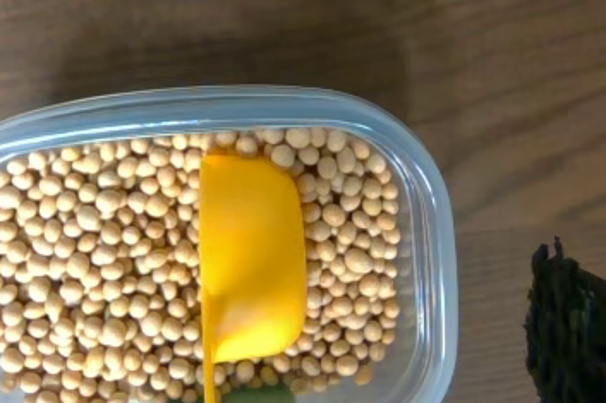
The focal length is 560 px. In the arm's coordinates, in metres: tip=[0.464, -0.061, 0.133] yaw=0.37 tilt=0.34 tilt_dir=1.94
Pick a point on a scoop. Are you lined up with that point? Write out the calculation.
Scoop: at (251, 268)
Spot straight below the gripper: (234, 222)
Error right in the picture ~ 0.005 m
Error up in the picture ~ -0.014 m
Picture right, in the arm's axes = (cos(yaw), sin(yaw)) = (cos(0.37), sin(0.37)) = (0.932, 0.362)
Picture up, in the arm's axes = (-sin(yaw), cos(yaw)) = (-0.362, 0.932)
Move = error right * picture right + error up * picture up = 0.005 * (0.932, 0.362) + (-0.014) * (-0.362, 0.932) = (0.010, -0.011) m
Goal = tip + move = (0.464, -0.061) + (0.010, -0.011) = (0.474, -0.072) m
Distance to move = sqrt(0.010**2 + (-0.011)**2) = 0.015 m
Lined up (within 0.02 m)? 0.015 < 0.02, so yes
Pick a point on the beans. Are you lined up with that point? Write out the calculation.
Beans: at (84, 266)
Spot straight below the gripper: (234, 222)
Error right in the picture ~ -0.048 m
Error up in the picture ~ -0.019 m
Picture right, in the arm's axes = (cos(yaw), sin(yaw)) = (cos(0.37), sin(0.37)) = (0.932, 0.362)
Picture up, in the arm's axes = (-sin(yaw), cos(yaw)) = (-0.362, 0.932)
Move = error right * picture right + error up * picture up = -0.048 * (0.932, 0.362) + (-0.019) * (-0.362, 0.932) = (-0.038, -0.035) m
Goal = tip + move = (0.464, -0.061) + (-0.038, -0.035) = (0.426, -0.096) m
Distance to move = sqrt((-0.038)**2 + (-0.035)**2) = 0.052 m
Lined up (within 0.02 m)? 0.052 >= 0.02, so no
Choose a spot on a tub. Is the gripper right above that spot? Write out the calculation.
Tub: at (430, 246)
Spot straight below the gripper: (234, 222)
Error right in the picture ~ 0.058 m
Error up in the picture ~ -0.008 m
Picture right, in the arm's axes = (cos(yaw), sin(yaw)) = (cos(0.37), sin(0.37)) = (0.932, 0.362)
Picture up, in the arm's axes = (-sin(yaw), cos(yaw)) = (-0.362, 0.932)
Move = error right * picture right + error up * picture up = 0.058 * (0.932, 0.362) + (-0.008) * (-0.362, 0.932) = (0.057, 0.014) m
Goal = tip + move = (0.464, -0.061) + (0.057, 0.014) = (0.521, -0.047) m
Distance to move = sqrt(0.057**2 + 0.014**2) = 0.059 m
Lined up (within 0.02 m)? 0.059 >= 0.02, so no
